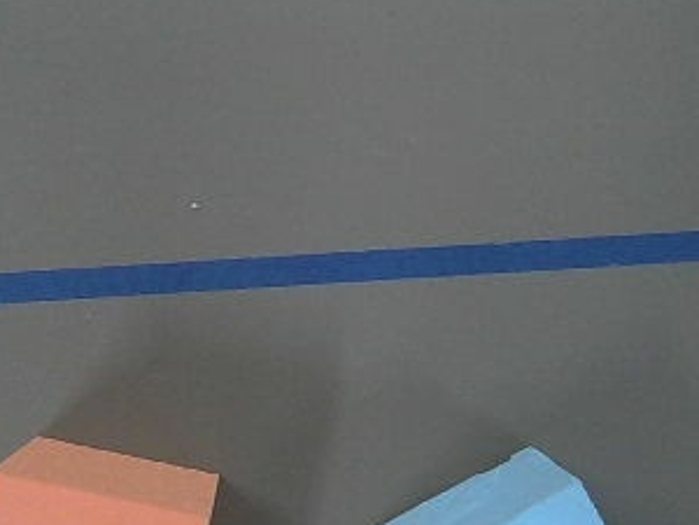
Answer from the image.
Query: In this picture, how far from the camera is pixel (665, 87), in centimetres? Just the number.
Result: 35.9
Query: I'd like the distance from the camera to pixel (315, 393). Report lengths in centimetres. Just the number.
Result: 35.1
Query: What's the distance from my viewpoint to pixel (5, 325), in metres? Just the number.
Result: 0.343
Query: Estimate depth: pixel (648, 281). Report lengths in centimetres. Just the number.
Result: 35.9
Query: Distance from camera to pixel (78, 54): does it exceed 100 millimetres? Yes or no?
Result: Yes.
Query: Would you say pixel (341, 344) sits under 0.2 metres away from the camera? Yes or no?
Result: No.
